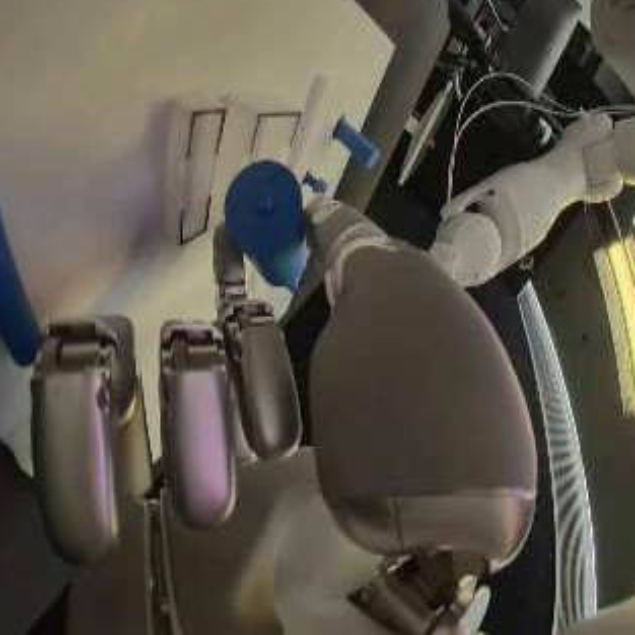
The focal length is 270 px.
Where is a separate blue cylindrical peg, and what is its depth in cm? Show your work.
Pixel: (345, 132)
Edge pixels: (336, 123), (376, 163)
Size in pixels = √((376 - 336)² + (163 - 123)²) = 57 px
True size ≈ 4.7 cm
Depth = focal length · true size / size in pixels = 270 · 4.7 / 57 = 22.3 cm
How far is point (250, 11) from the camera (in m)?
0.097
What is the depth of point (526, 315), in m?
2.137
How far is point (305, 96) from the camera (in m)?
0.174
